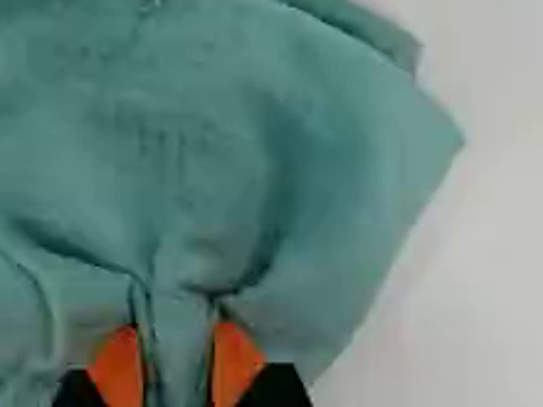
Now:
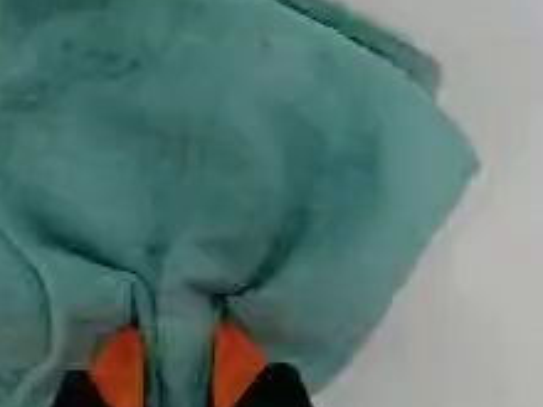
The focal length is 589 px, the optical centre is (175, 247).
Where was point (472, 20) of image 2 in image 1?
out of view
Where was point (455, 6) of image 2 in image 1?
out of view
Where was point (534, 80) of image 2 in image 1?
out of view
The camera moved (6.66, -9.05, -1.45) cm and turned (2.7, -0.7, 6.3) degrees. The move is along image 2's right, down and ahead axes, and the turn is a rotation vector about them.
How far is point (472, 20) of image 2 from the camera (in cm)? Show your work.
Same point in image 1: out of view, so can't triangulate
Estimated depth ≈ 20.3 cm
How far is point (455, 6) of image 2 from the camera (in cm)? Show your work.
Same point in image 1: out of view, so can't triangulate
Estimated depth ≈ 20.3 cm
